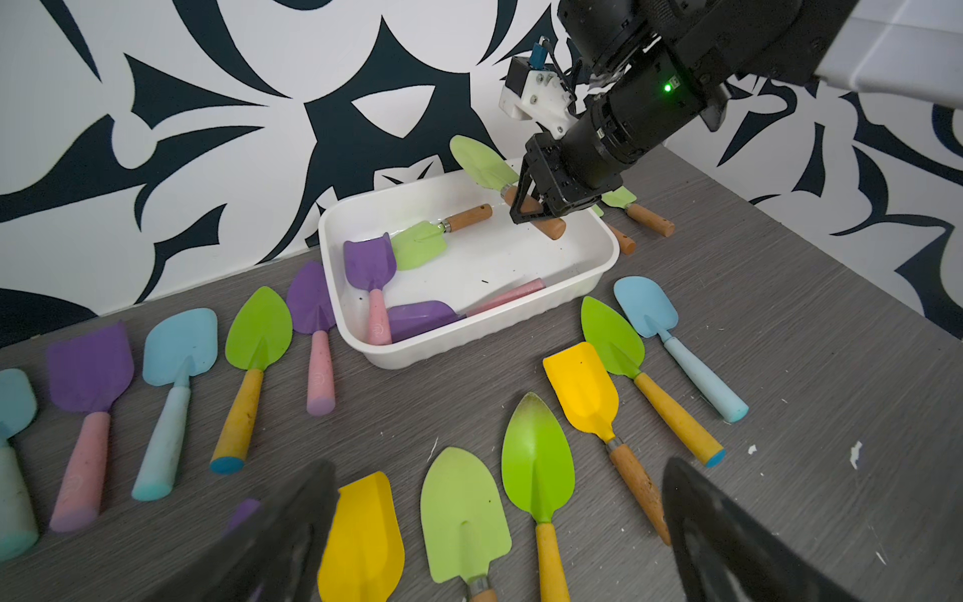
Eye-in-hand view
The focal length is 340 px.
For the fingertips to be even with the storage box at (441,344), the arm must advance 9.4 inches.
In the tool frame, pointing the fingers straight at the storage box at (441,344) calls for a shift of 2.1 inches to the left and 5.0 inches down.
